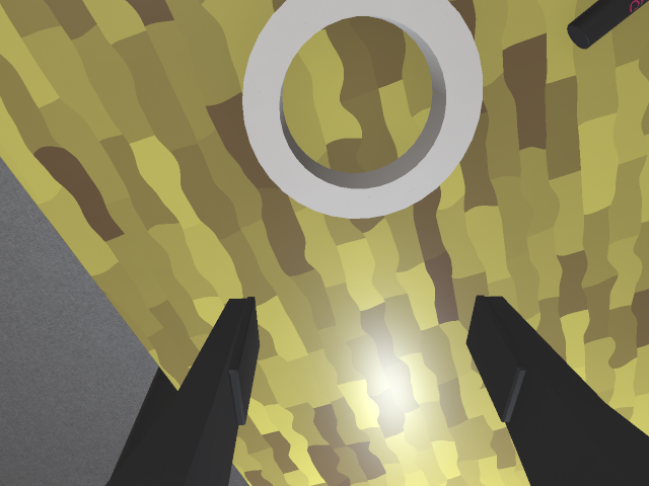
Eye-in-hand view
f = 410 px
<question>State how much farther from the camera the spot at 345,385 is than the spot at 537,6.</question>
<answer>116 mm</answer>
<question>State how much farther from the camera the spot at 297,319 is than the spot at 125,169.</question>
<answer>53 mm</answer>
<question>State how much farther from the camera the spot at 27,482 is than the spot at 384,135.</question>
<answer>1587 mm</answer>
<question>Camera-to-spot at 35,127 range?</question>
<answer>208 mm</answer>
